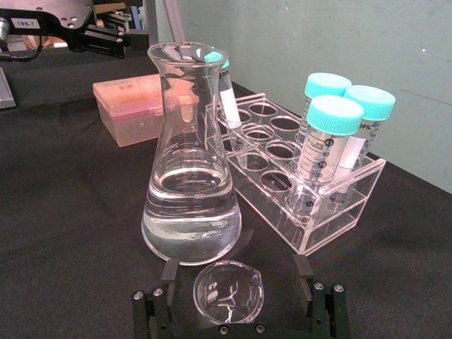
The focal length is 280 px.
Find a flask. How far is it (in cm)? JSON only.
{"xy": [190, 177], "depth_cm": 18.9}
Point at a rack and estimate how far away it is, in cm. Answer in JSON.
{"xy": [306, 239], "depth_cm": 21.8}
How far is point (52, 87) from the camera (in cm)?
46.7
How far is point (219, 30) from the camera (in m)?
1.09
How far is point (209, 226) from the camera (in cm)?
20.5
